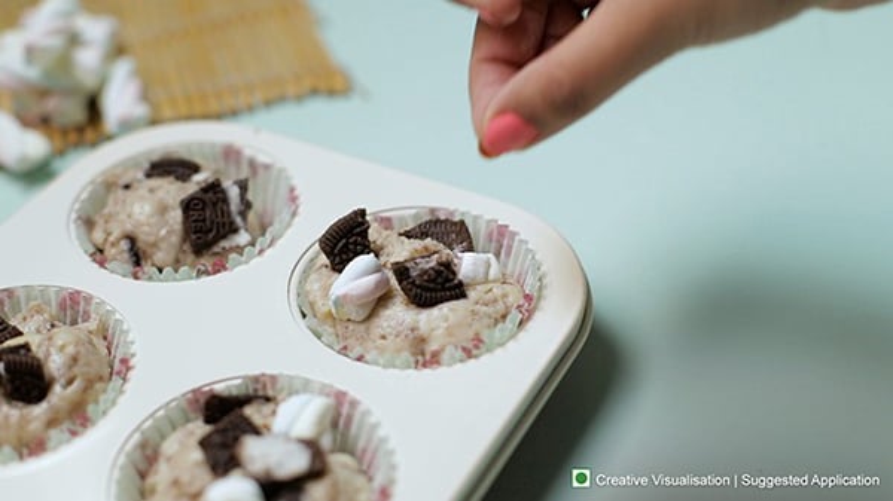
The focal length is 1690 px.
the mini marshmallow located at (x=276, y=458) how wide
Roughly 1.1 cm.
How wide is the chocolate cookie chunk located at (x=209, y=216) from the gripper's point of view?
My estimate is 1.8 cm.
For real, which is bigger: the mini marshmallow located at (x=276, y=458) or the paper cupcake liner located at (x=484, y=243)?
Probably the paper cupcake liner.
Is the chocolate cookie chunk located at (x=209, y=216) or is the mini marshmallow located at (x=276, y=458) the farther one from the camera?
The chocolate cookie chunk is more distant.
